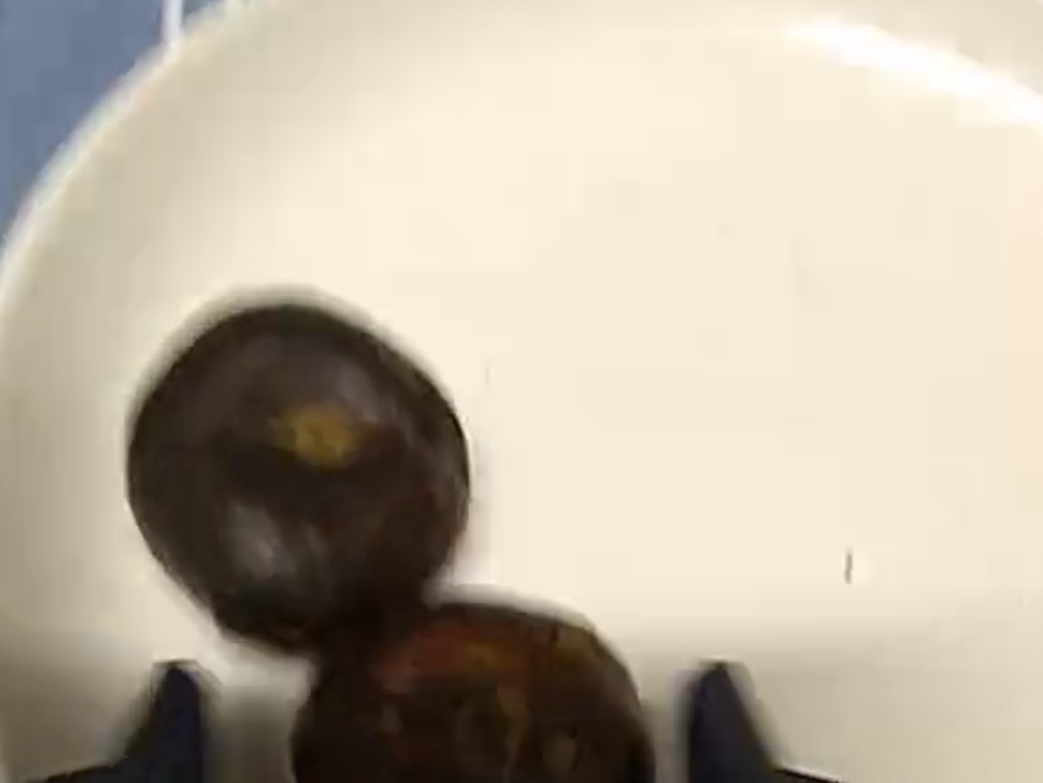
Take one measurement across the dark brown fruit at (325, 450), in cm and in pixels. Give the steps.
Physical size ≈ 4.2 cm
Endpoints: (181, 590), (415, 364)
Apparent size = √((415 - 181)² + (590 - 364)²) = 325 px
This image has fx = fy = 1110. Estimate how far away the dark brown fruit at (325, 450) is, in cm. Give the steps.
Distance = focal length × physical size / apparent size = 1110 × 4.2 / 325 = 14.3 cm
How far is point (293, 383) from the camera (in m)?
0.137
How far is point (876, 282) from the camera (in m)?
0.186
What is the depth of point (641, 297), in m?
0.181
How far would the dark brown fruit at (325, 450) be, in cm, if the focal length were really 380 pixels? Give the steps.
Distance = focal length × physical size / apparent size = 380 × 4.2 / 325 = 4.9 cm
